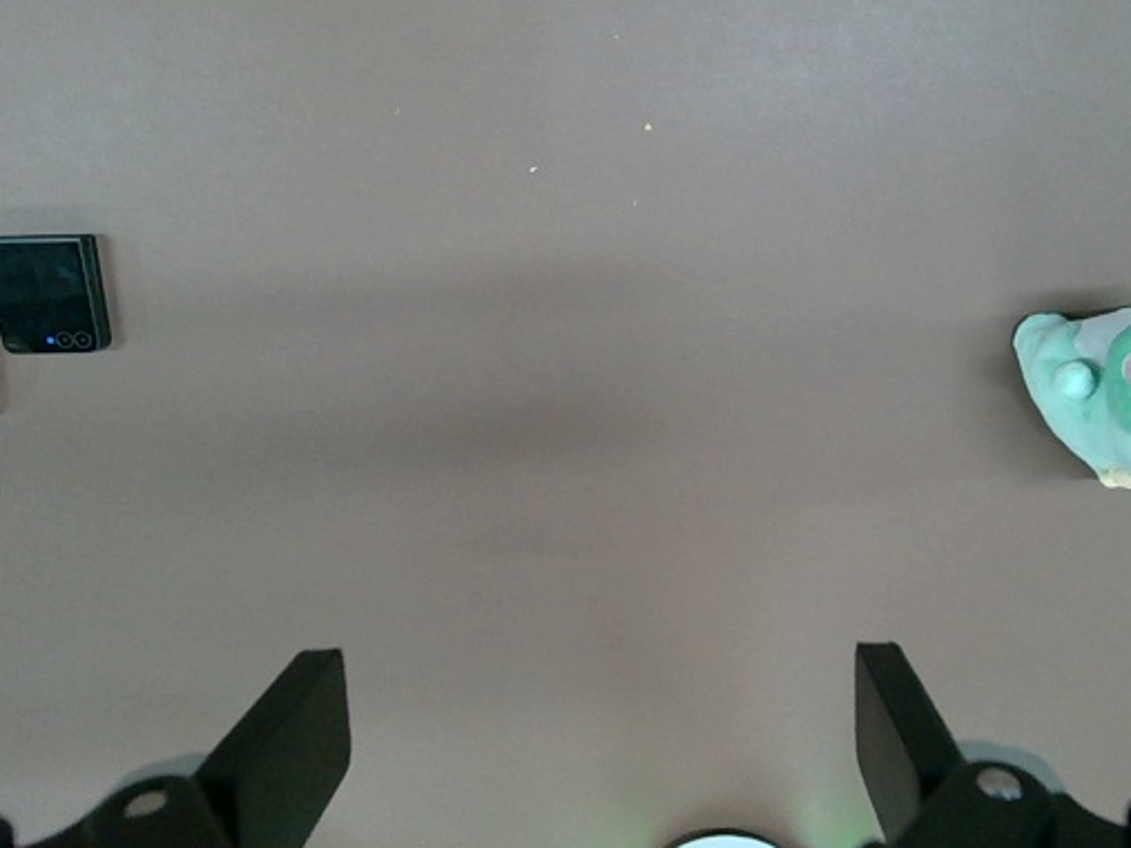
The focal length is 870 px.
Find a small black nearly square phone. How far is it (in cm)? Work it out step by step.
Pixel: (45, 277)
Edge pixels: (37, 234), (55, 351)
Size in pixels = sqrt((55 - 37)**2 + (351 - 234)**2) = 118 px
Real size ~ 8.4 cm
Distance = focal length * real size / size in pixels = 870 * 8.4 / 118 = 61.9 cm
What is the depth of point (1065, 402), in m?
0.535
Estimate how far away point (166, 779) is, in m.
0.109
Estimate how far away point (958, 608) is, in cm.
65.8
